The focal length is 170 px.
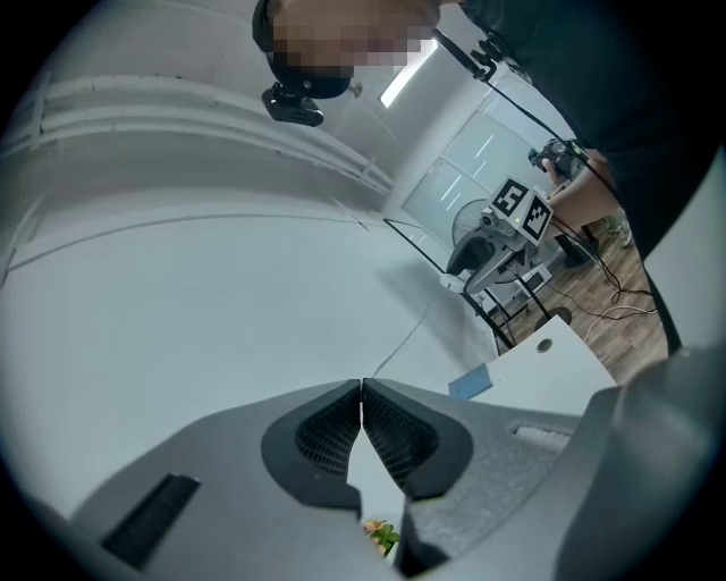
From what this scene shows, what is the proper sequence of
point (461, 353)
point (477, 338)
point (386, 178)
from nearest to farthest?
point (461, 353), point (477, 338), point (386, 178)

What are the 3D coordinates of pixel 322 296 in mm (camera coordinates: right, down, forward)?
(-181, 28, 760)

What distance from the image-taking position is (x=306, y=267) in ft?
2.765

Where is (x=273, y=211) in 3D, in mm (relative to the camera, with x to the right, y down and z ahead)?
(-615, -547, 1049)

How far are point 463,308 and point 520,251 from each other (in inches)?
75.83

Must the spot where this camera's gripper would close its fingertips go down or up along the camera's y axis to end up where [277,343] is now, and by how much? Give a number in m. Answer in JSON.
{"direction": "down", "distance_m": 0.116}

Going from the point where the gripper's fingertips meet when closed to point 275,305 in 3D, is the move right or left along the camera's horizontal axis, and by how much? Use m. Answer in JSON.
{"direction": "left", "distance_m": 0.331}

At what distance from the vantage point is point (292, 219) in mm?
1110

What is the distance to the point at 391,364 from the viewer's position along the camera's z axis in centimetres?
69.7

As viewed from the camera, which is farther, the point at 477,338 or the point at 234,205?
the point at 477,338

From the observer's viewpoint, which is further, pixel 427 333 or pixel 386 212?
pixel 386 212

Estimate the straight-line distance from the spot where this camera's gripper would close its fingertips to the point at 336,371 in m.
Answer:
0.500

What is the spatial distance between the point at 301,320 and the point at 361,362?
0.277 meters

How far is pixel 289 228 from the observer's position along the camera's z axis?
39.59 inches

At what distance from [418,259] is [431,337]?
134.7 centimetres

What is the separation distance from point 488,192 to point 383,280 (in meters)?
2.481

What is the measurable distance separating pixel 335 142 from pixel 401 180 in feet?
5.347

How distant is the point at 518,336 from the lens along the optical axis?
179.3cm

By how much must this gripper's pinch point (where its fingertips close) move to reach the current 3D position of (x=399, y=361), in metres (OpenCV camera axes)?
(0.160, 0.269, 0.627)

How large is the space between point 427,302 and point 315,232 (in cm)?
102.5

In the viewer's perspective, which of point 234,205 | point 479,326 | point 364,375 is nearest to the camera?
point 364,375

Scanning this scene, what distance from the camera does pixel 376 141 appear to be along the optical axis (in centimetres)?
251.1

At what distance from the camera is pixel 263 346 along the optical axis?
469mm

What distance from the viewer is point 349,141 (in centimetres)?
227.8

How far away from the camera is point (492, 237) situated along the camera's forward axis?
23.4 centimetres

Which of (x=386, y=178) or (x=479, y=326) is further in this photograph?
(x=386, y=178)

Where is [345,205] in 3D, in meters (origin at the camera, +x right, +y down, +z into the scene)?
(-0.225, -1.089, 2.065)
